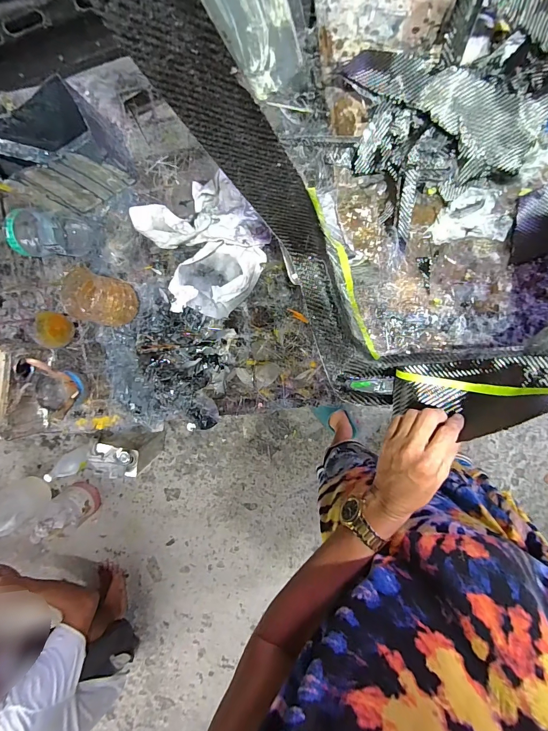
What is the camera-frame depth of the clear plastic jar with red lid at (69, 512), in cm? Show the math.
Opposite edges: (30, 541), (96, 487)
Actual size across the view ≈ 35.3 cm
Size in the image = √((96 − 30)² + (541 − 487)²) = 85 px
Focal length ≈ 350 px
Depth = focal length × actual size / size in the image = 350 × 35.3 / 85 = 145.4 cm
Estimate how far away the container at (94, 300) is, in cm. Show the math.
Opposite edges: (60, 286), (137, 313)
Actual size across the view ≈ 13.3 cm
Size in the image = √((137 − 60)² + (313 − 286)²) = 82 px
Depth = focal length × actual size / size in the image = 350 × 13.3 / 82 = 56.8 cm
